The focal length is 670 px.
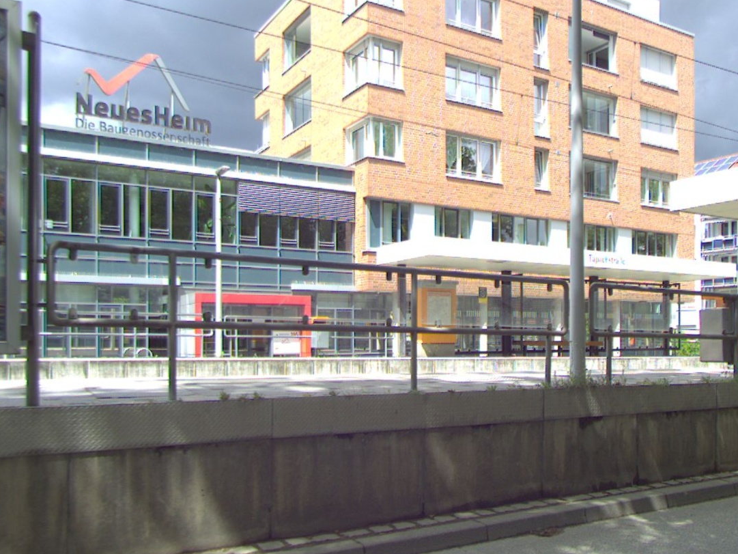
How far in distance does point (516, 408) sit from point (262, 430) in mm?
2167

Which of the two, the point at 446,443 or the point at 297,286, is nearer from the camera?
the point at 446,443

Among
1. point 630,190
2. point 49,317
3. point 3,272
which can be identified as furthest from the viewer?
point 630,190

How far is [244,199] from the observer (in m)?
22.6

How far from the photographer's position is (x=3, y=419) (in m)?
3.53

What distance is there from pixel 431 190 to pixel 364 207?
9.26 ft

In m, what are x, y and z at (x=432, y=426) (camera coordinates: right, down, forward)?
(0.47, 1.07, 4.91)

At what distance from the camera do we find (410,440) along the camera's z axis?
4814 millimetres

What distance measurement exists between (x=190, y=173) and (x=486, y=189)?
1132 cm

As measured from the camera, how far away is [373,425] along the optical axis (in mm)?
4666

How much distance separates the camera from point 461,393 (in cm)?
511

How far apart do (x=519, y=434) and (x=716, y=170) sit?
6006 millimetres

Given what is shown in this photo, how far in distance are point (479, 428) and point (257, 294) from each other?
16227 mm

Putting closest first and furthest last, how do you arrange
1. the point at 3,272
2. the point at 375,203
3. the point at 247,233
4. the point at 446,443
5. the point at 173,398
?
the point at 3,272, the point at 173,398, the point at 446,443, the point at 247,233, the point at 375,203

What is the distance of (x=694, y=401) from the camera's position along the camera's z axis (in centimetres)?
659

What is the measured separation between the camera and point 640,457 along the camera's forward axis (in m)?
6.11

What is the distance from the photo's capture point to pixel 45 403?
4.10 metres

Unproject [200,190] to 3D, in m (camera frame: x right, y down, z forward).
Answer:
(-5.39, -2.65, 21.87)

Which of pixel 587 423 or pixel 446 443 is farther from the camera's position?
pixel 587 423

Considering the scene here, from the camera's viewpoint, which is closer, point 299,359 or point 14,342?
point 14,342

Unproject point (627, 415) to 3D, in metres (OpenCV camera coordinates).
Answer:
(2.37, 1.22, 6.05)

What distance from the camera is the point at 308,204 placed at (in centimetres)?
2356

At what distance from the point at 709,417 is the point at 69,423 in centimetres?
592
